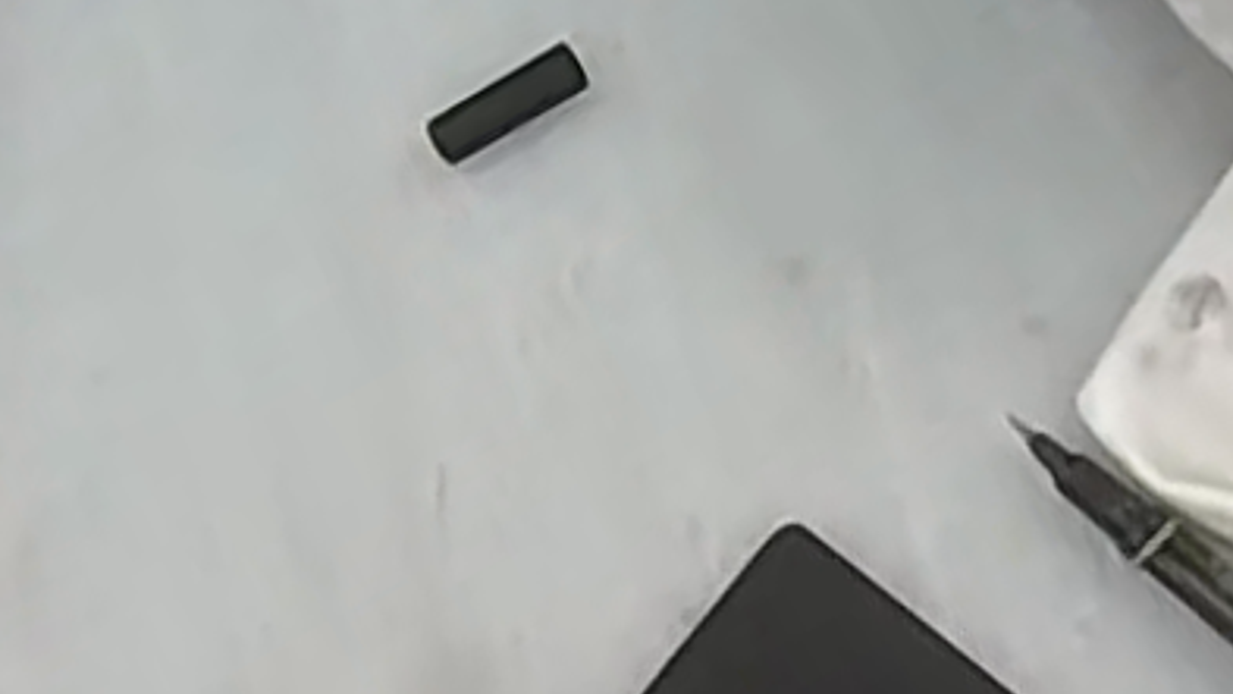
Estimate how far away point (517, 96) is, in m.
0.33
